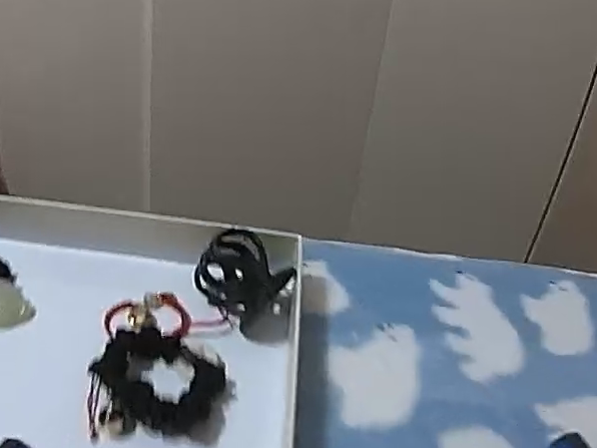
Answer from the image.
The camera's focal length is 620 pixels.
If only the left half of the picture were blacked out, would the black scrunchie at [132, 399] be mostly blacked out too?
A) no
B) yes
B)
If the camera pans steadily, which direction, right or left, makes the black scrunchie drop out of view soonest?
A) right
B) left
A)
